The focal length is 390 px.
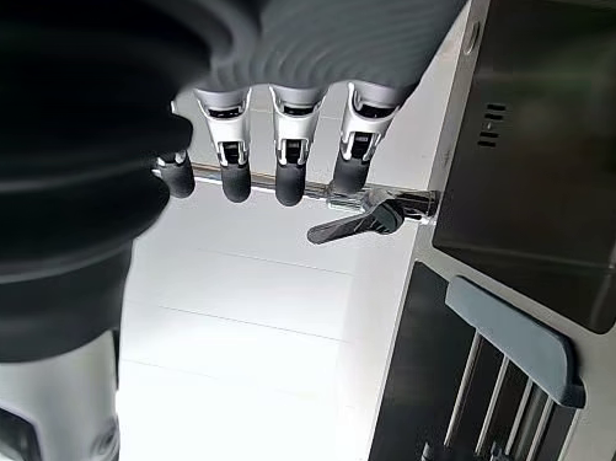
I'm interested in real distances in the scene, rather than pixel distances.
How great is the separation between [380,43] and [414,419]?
607 mm

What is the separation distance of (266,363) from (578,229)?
5.807ft

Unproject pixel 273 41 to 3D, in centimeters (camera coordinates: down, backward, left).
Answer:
(-3.5, -7.4, 0.7)

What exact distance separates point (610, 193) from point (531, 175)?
0.082 m

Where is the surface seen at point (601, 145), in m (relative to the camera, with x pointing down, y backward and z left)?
(-0.090, -0.466, -0.311)

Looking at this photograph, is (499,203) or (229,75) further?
(499,203)

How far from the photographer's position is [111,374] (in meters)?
0.062

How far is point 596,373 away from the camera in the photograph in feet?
0.721

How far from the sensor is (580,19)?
449 mm

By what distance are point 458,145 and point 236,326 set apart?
1.709 metres

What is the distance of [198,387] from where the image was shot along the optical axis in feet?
6.647

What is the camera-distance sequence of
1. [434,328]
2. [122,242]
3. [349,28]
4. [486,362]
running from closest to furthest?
1. [122,242]
2. [349,28]
3. [486,362]
4. [434,328]

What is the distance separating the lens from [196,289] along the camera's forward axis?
1953 millimetres

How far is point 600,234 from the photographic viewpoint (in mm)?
478

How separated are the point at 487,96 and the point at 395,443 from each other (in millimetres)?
487

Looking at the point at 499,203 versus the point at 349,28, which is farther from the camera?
the point at 499,203

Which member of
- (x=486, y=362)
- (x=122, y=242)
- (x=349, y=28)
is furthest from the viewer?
(x=486, y=362)

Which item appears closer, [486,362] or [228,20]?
[228,20]

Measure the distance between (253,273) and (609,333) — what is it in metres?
1.795

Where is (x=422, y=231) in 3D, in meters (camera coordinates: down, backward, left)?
(0.003, -0.538, -0.148)

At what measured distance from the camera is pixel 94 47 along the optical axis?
0.046 meters

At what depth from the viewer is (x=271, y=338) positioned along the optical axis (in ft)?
6.551

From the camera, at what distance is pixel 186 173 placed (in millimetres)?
182
